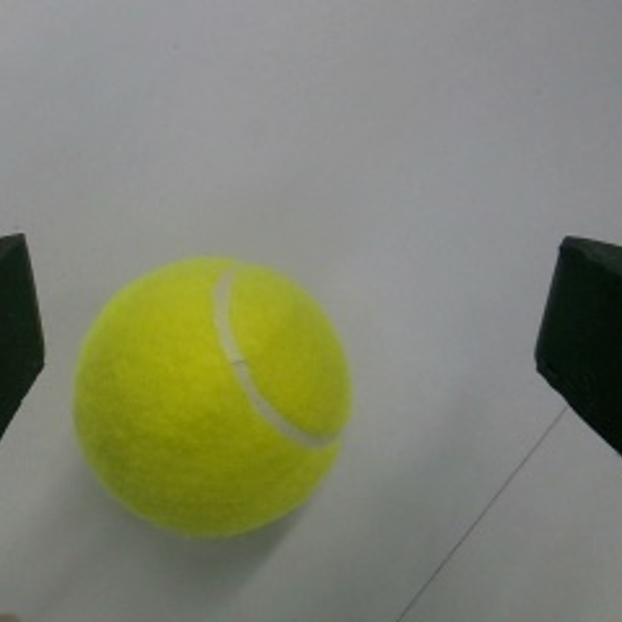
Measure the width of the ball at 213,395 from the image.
2.3 in
